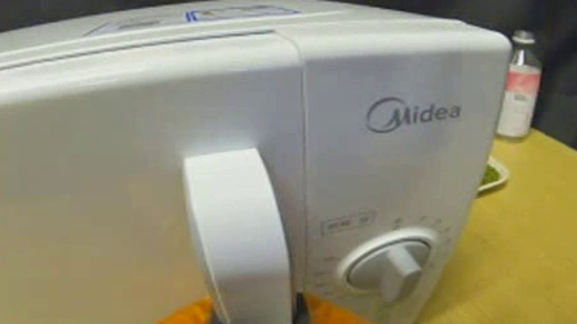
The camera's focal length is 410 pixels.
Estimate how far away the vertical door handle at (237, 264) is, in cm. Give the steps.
Physical size ≈ 2.1 cm
Edges: (206, 273), (288, 252)
Size in the image = √((288 − 206)² + (273 − 252)²) = 85 px
Distance = focal length × physical size / size in the image = 410 × 2.1 / 85 = 10.1 cm
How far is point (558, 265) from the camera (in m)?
0.264
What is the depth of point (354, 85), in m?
0.110
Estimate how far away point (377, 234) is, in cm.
14.6
